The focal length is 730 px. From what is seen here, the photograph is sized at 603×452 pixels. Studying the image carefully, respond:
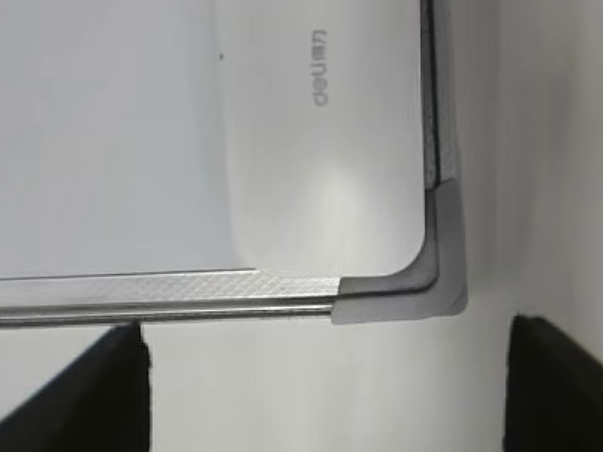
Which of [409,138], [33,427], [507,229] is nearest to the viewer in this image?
[33,427]

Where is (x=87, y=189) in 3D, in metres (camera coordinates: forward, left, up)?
(0.273, 0.078, 0.014)

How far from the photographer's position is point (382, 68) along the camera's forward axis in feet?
0.745

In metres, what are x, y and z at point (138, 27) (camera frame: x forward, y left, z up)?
(0.262, 0.058, 0.070)

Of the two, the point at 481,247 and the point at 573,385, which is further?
the point at 481,247

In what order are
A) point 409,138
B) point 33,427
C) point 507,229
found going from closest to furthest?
1. point 33,427
2. point 409,138
3. point 507,229

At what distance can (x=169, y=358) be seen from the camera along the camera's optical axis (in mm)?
285

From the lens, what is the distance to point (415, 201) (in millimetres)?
230

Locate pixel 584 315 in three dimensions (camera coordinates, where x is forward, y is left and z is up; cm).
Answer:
(26.4, -10.3, -3.2)

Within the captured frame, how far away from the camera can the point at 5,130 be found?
0.274m

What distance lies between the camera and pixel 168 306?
0.890 ft

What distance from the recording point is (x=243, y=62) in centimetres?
23.8

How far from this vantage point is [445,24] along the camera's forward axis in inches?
9.72

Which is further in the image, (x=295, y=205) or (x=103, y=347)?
(x=295, y=205)

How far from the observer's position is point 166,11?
10.24 inches

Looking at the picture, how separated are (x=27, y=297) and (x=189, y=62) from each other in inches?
4.20

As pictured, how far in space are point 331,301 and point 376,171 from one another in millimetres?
55

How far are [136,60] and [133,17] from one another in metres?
0.015

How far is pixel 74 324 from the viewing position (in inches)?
11.19

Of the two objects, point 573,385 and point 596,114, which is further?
point 596,114

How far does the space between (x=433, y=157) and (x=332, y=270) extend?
0.054 metres

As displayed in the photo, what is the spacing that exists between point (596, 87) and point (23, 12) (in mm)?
203

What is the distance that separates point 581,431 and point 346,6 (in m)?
0.169
